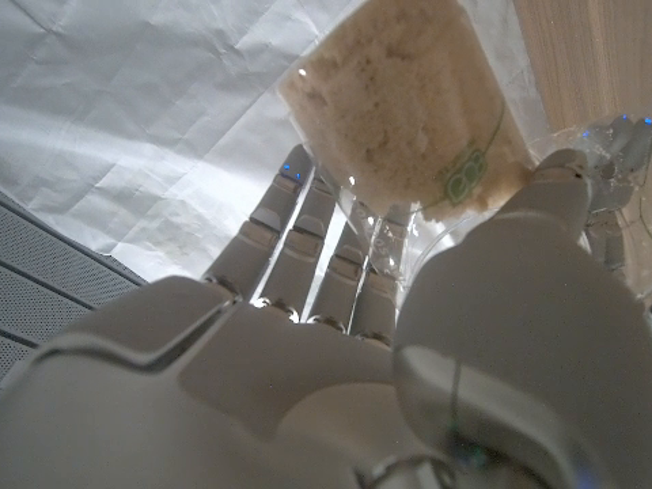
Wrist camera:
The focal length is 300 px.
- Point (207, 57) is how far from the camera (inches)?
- 19.0 inches or so.
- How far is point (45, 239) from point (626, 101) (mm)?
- Somewhere around 1700 millimetres.
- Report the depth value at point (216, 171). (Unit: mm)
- Around 551 millimetres.
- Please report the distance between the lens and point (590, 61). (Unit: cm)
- It's 35.0 centimetres away.
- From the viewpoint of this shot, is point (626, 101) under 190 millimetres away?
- No.
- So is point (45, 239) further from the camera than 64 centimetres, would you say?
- Yes.
